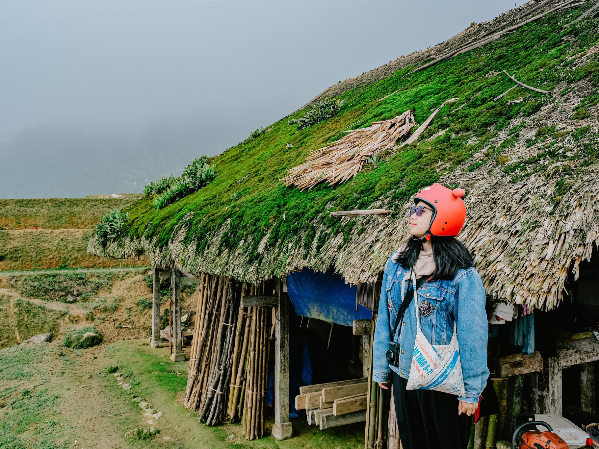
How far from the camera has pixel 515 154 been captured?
301 cm

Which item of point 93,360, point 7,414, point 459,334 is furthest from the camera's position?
point 93,360

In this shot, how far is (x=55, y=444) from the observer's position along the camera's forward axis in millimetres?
5336

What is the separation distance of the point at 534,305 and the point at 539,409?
5.85 ft

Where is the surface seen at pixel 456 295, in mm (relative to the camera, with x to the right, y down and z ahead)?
(758, 343, 2040)

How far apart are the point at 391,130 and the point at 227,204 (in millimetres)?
2535

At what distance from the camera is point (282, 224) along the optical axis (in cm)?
427

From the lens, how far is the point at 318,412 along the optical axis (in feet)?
14.2

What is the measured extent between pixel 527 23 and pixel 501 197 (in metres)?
4.61

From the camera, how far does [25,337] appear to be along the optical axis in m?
12.6

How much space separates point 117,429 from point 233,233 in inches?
133

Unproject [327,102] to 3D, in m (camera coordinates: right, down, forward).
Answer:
(0.57, -2.46, 8.44)

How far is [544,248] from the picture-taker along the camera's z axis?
217cm

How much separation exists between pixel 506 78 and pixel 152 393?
693cm

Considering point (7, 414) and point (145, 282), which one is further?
point (145, 282)

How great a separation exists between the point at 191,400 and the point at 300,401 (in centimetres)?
251

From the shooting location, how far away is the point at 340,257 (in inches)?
127

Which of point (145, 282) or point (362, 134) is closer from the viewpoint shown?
point (362, 134)

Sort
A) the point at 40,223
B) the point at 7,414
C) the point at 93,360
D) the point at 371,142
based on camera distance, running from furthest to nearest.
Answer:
the point at 40,223, the point at 93,360, the point at 7,414, the point at 371,142

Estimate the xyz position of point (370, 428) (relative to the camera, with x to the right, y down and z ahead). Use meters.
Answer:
(0.55, 1.58, 3.23)

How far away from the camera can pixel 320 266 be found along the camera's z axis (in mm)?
3430

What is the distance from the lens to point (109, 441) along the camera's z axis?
540cm

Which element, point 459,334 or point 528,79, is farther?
point 528,79
